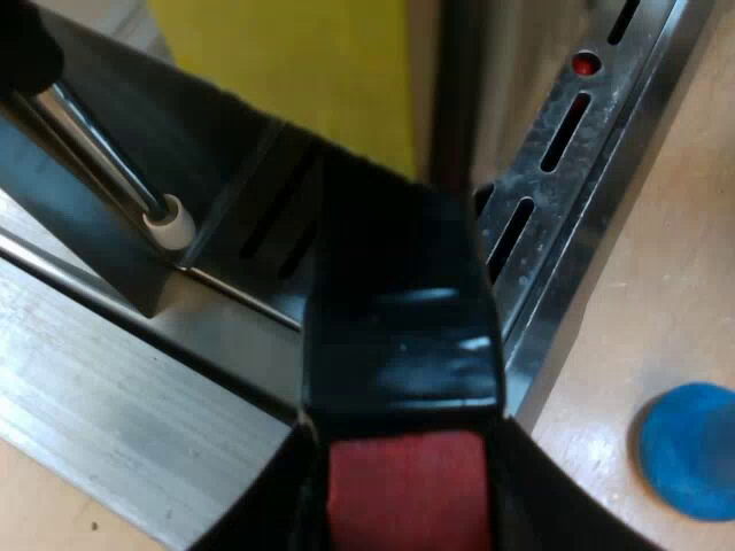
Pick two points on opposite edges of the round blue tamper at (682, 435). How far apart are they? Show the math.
Actual size: about 4.7 cm
Opposite edges: (682, 385), (682, 513)
Apparent size = 513 - 385 = 128 px
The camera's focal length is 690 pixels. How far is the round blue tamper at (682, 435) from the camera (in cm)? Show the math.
Depth = focal length * actual size / apparent size = 690 * 4.7 / 128 = 25.3 cm
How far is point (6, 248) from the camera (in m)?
0.26
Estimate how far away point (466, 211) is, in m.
0.09
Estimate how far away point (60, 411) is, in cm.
23.5
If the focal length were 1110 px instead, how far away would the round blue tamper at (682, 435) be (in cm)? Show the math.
Depth = focal length * actual size / apparent size = 1110 * 4.7 / 128 = 40.8 cm
